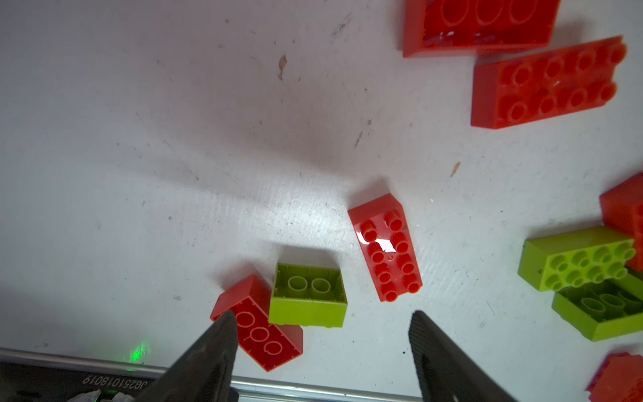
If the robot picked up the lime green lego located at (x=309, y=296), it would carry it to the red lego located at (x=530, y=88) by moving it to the right in the frame.
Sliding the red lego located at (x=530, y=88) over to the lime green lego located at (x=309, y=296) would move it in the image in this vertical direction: down.
